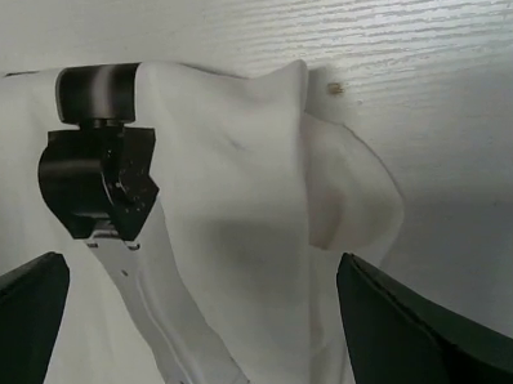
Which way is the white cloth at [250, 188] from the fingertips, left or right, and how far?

For the white cloth at [250, 188]: 0.7 inches right.

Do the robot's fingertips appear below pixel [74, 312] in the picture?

No.

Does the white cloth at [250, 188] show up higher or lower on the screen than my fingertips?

In the frame, the white cloth at [250, 188] appears higher than the fingertips.

